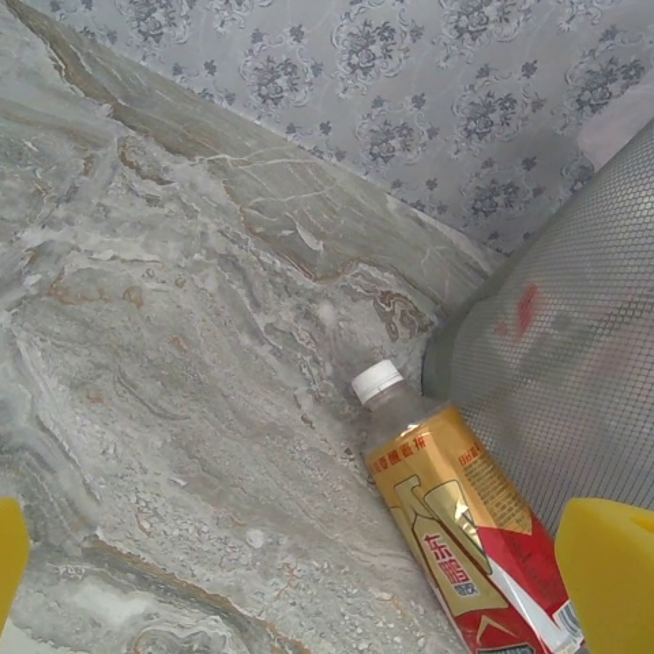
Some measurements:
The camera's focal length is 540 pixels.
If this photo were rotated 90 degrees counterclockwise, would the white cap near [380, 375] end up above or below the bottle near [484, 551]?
below
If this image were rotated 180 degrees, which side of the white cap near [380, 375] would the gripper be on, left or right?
right
